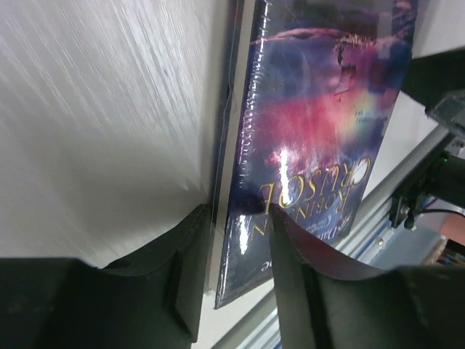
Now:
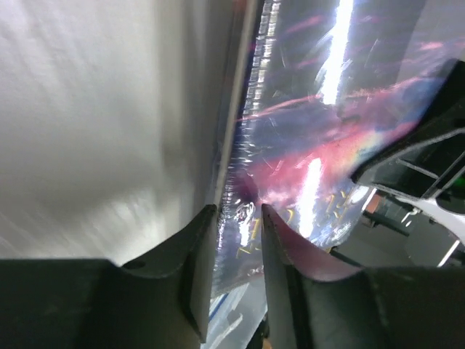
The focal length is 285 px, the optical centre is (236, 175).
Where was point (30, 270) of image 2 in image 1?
on the gripper
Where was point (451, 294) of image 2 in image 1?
on the gripper
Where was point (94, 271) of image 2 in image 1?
on the gripper
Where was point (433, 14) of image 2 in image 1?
out of view
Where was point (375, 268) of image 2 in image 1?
on the gripper
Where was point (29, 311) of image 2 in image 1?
on the gripper
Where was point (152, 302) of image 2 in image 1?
on the gripper
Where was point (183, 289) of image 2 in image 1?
on the gripper
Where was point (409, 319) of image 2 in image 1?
on the gripper
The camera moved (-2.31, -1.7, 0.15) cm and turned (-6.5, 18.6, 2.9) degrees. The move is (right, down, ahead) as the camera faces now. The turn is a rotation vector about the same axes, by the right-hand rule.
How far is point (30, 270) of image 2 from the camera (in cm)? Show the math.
In image 1: it moves with the camera, so can't triangulate
Depth by eye: about 3.4 cm
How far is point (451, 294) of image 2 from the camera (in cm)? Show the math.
In image 1: it moves with the camera, so can't triangulate
Depth by eye: about 3.1 cm
